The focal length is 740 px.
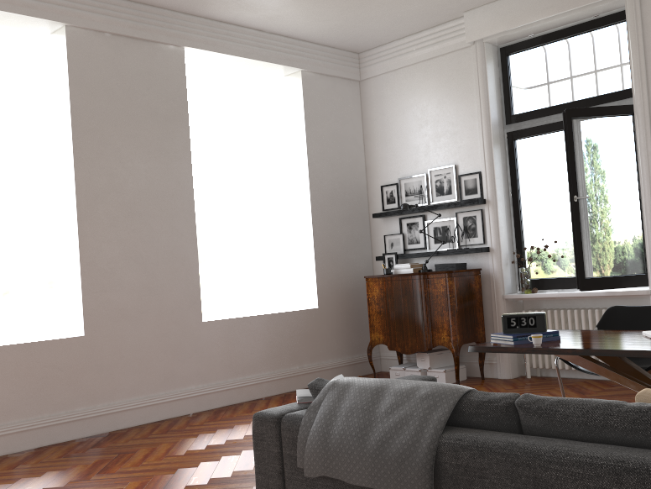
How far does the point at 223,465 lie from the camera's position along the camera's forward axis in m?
5.15

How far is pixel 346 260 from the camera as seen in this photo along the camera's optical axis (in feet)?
29.5

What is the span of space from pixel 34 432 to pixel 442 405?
4426 millimetres

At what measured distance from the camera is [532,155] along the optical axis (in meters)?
8.07

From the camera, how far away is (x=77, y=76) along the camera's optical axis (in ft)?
21.9

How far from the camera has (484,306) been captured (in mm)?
8211

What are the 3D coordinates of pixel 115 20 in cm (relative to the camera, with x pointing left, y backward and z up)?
(197, -694, 209)

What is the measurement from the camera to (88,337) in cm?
656

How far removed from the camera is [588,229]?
716 cm

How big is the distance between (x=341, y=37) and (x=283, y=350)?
12.1 ft

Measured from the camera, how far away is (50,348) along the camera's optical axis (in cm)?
630

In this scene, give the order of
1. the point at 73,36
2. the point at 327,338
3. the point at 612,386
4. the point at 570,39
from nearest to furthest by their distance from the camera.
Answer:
the point at 73,36, the point at 612,386, the point at 570,39, the point at 327,338

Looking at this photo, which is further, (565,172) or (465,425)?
(565,172)

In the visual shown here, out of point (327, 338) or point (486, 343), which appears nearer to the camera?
point (486, 343)

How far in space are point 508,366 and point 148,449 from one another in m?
4.03

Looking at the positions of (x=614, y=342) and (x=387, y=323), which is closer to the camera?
(x=614, y=342)

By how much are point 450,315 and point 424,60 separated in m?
3.02

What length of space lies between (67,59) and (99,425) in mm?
3272

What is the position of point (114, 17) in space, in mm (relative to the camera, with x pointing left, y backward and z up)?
(1976, -6946, 2124)

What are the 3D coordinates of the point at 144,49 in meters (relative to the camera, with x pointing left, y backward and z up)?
(1.76, -7.21, 1.88)

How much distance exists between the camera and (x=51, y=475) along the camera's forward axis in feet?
17.0

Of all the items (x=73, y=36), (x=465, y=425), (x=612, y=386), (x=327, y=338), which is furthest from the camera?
(x=327, y=338)

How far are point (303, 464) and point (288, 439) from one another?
6.2 inches
